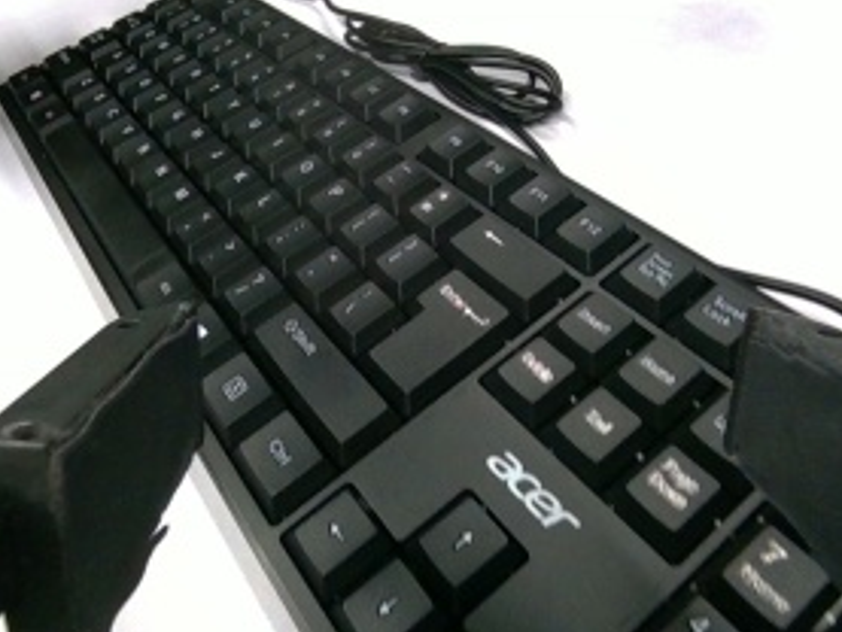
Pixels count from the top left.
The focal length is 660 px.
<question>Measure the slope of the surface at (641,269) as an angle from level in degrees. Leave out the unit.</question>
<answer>3</answer>
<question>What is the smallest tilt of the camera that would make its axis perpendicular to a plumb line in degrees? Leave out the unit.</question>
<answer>51</answer>
